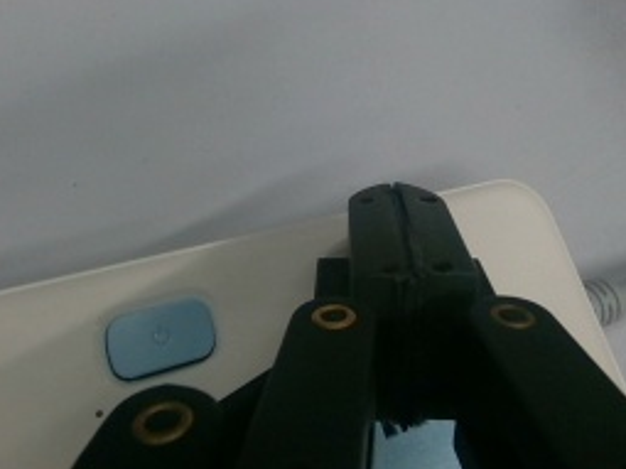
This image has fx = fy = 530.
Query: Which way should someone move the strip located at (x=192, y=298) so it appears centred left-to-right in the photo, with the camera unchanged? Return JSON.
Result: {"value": "right"}
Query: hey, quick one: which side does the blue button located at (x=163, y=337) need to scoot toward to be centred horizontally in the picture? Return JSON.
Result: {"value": "right"}
